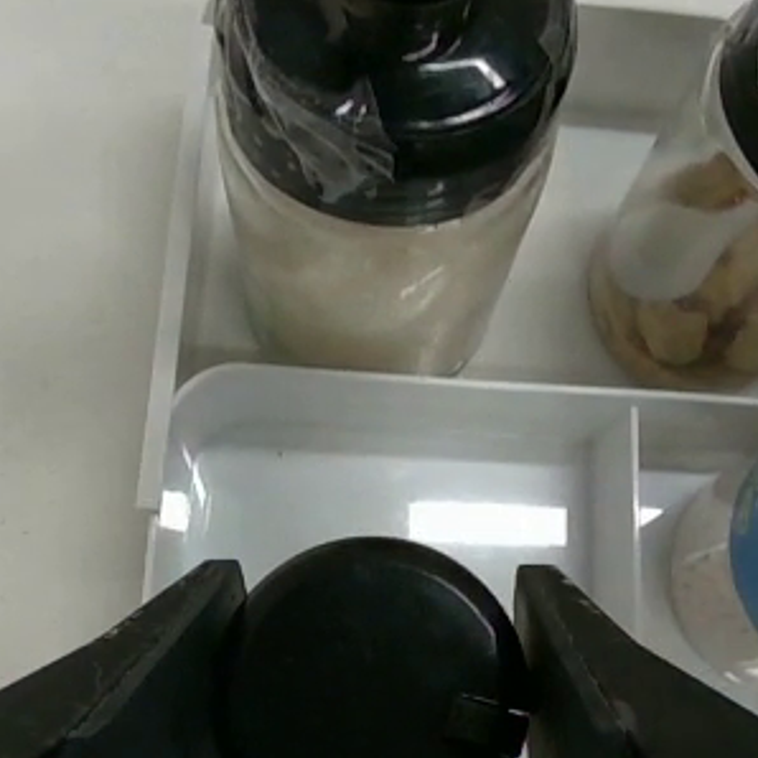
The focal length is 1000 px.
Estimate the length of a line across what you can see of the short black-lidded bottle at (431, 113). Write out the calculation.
Real size ≈ 5.5 cm
Edge pixels: (220, 113), (555, 113)
Size in the image = 555 − 220 = 335 px
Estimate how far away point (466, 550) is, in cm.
24.2
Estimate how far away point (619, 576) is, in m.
0.23
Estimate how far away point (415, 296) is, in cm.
19.6
